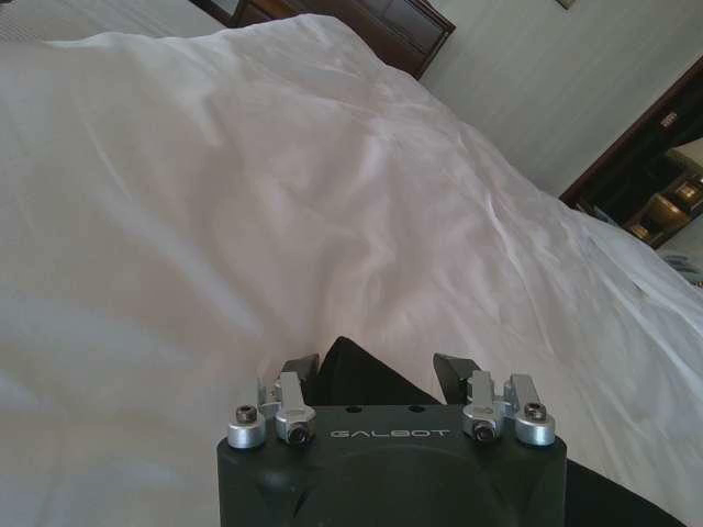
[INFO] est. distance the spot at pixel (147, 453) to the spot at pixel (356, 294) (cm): 16.4
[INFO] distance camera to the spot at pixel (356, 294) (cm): 27.3
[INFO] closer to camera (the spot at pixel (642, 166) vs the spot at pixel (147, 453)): spot at pixel (147, 453)
